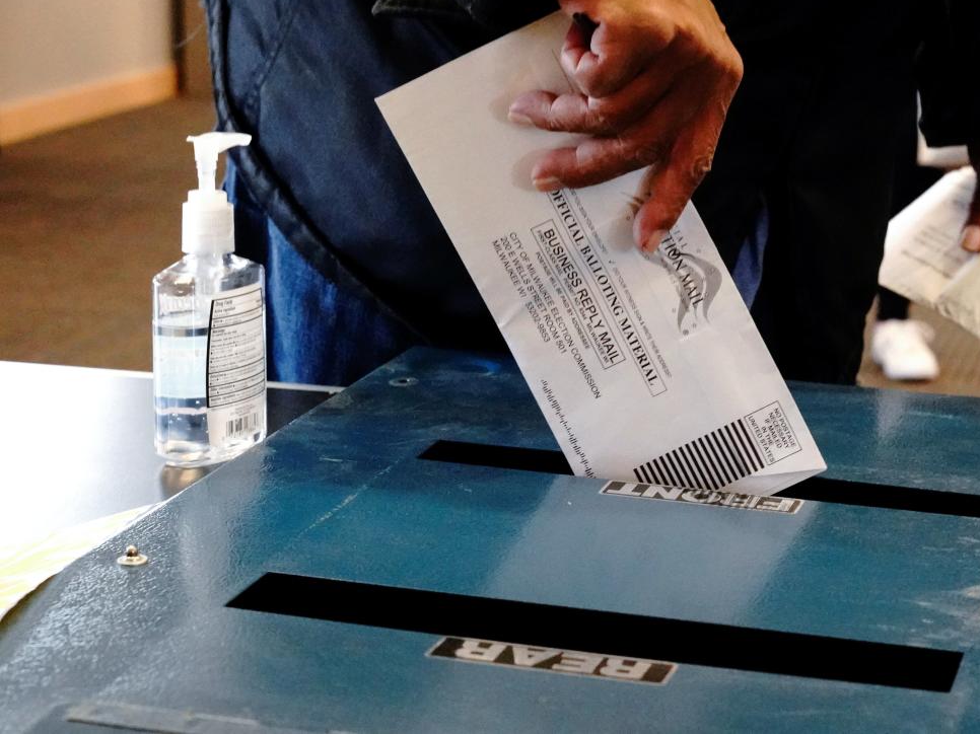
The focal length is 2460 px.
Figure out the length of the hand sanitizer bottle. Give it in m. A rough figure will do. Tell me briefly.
Roughly 0.2 m.
